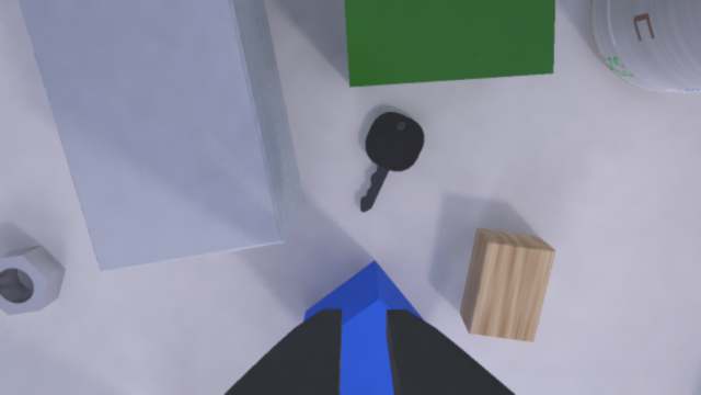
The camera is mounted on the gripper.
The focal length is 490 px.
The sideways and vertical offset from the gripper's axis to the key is 0.01 m to the right and 0.04 m up.
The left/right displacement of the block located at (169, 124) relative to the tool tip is 0.06 m to the left.
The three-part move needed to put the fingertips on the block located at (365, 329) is 0.00 m to the right, 0.03 m down and 0.04 m forward.
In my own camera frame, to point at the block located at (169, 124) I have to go up.
